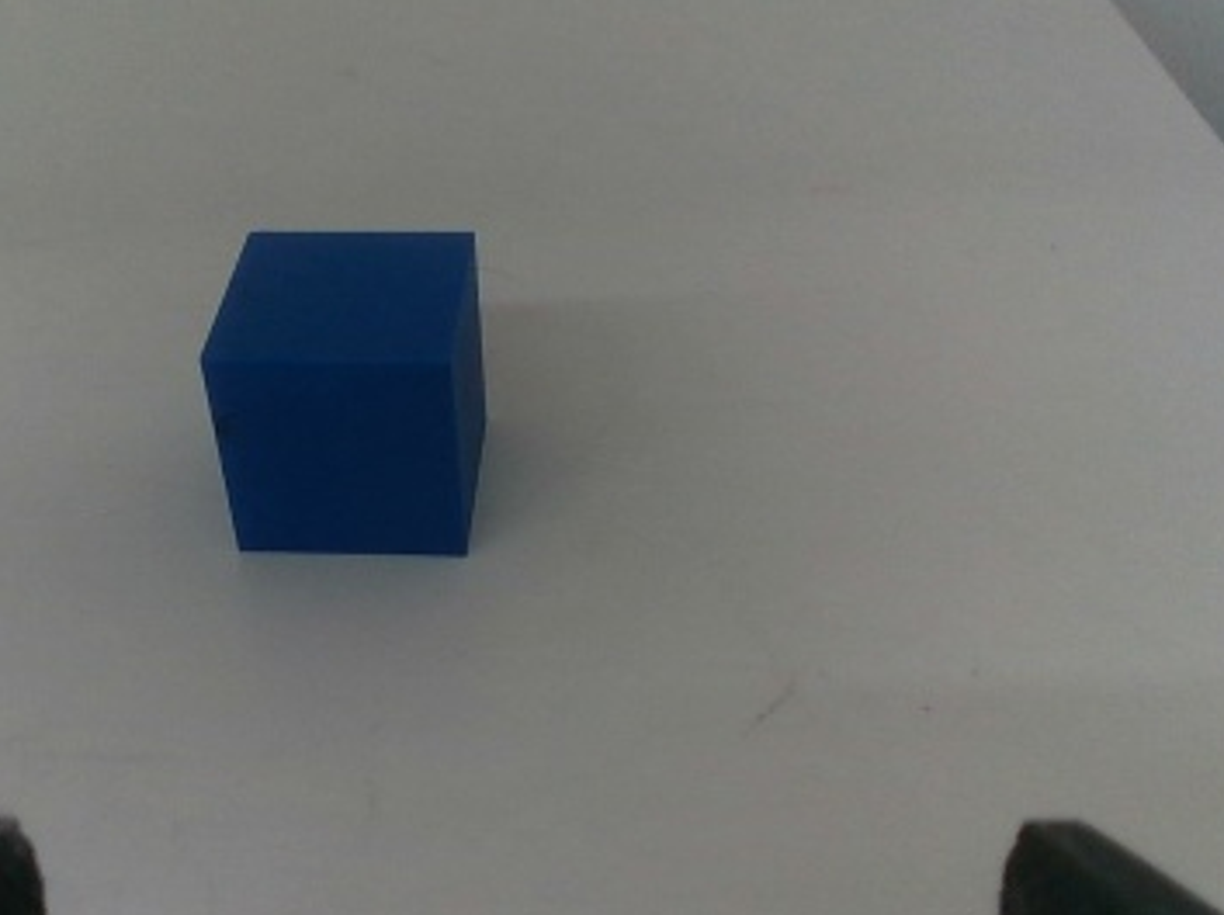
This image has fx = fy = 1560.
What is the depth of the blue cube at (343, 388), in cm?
33.7
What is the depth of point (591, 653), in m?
0.31
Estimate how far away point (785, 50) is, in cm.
52.4
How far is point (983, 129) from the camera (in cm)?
46.9
